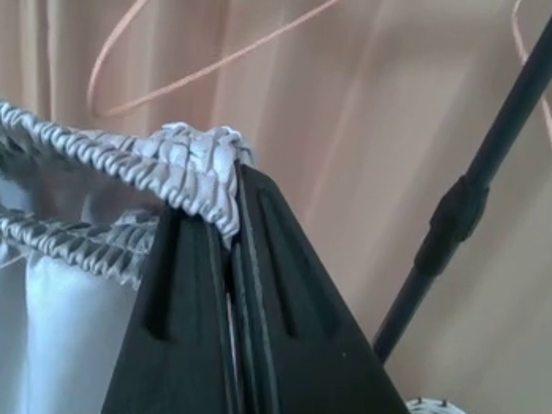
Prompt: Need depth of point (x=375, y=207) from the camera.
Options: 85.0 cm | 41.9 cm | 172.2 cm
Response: 85.0 cm

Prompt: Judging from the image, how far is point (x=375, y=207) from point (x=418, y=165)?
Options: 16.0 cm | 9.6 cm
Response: 9.6 cm

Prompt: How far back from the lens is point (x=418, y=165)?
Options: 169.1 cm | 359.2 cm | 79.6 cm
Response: 79.6 cm

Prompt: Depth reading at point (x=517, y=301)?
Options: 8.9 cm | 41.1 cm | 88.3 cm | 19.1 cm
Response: 88.3 cm

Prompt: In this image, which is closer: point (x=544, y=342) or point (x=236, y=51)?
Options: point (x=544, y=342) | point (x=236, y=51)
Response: point (x=236, y=51)

